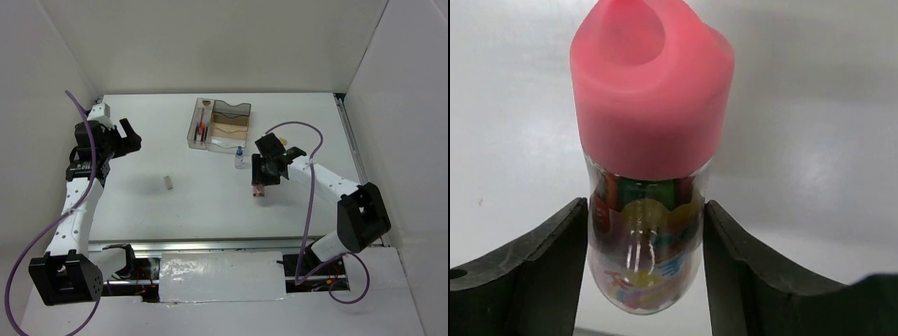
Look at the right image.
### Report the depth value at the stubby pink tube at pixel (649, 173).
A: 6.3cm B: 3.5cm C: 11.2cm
C: 11.2cm

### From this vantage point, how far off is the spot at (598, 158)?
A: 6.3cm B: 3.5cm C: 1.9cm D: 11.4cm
D: 11.4cm

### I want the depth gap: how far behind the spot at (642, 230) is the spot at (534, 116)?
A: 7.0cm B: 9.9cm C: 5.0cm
B: 9.9cm

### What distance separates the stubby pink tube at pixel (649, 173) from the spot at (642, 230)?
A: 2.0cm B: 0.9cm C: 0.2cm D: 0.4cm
A: 2.0cm

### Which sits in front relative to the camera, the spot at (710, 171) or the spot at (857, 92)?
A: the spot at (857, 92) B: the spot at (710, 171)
A: the spot at (857, 92)

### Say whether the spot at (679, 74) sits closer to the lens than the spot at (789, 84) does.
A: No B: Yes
B: Yes

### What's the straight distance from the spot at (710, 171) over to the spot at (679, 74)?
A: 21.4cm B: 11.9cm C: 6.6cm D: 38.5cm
B: 11.9cm

